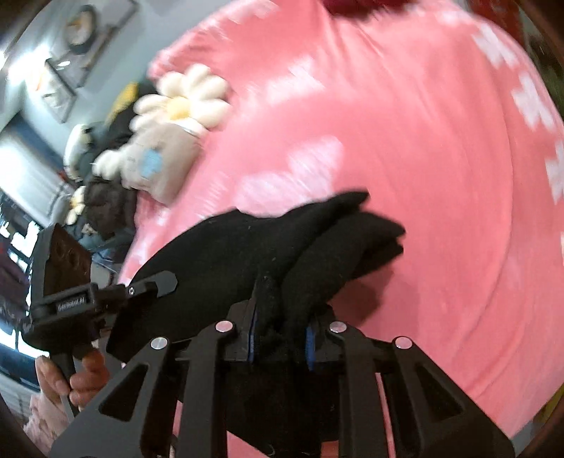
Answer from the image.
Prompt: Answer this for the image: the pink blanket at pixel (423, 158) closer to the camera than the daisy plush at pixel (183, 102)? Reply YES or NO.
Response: YES

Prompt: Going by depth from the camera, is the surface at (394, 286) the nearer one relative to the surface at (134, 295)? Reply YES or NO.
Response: NO

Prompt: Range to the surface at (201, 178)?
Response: 589 millimetres

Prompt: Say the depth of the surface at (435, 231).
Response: 230 millimetres

